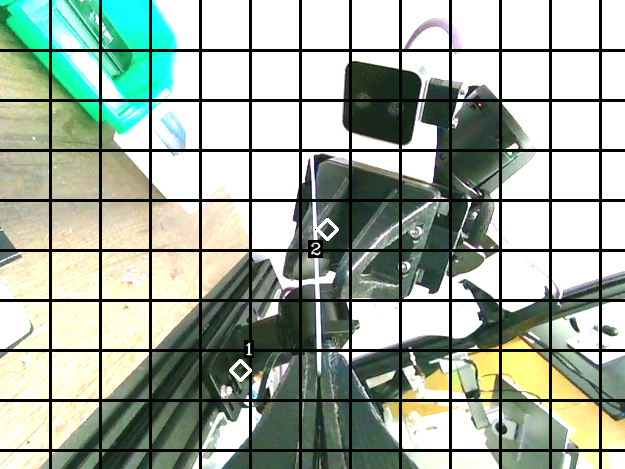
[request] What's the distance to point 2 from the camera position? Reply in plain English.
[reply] Roughly 22.0 cm from the viewpoint.
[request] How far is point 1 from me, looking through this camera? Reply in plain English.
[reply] 45.3 cm or so.
